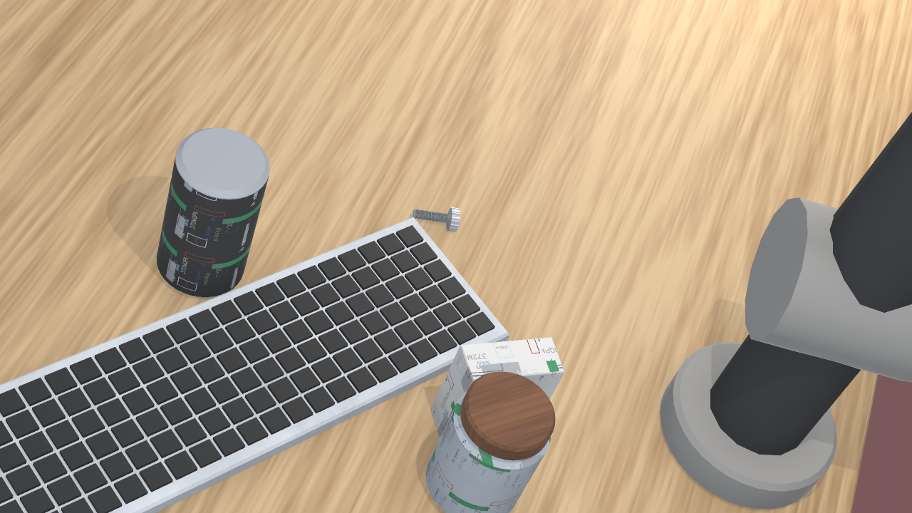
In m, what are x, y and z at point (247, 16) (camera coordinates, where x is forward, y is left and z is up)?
(1.320, 0.184, 0.212)

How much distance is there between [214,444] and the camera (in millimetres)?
1023

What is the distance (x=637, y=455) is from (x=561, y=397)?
72mm

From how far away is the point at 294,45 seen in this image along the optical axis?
1.313 meters

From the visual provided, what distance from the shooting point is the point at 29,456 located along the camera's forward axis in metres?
0.977

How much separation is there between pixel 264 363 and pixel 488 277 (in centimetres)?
21.8

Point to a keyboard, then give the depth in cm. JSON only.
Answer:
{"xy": [235, 377], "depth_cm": 105.8}

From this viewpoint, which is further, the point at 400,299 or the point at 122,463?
the point at 400,299

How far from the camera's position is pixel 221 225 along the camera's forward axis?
104.8 centimetres

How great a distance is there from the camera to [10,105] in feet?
3.879

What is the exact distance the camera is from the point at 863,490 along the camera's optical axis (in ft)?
7.677

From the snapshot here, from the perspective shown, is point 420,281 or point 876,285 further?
point 420,281

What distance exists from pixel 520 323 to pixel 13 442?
15.83 inches

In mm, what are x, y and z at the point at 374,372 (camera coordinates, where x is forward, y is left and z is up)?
(1093, 60, -85)

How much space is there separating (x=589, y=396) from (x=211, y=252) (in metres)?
0.311

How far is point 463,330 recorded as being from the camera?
44.90 inches

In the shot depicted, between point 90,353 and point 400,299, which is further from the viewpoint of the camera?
point 400,299

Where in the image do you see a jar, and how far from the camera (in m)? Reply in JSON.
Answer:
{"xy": [491, 445], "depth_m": 0.981}

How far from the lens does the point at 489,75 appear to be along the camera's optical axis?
1357 mm
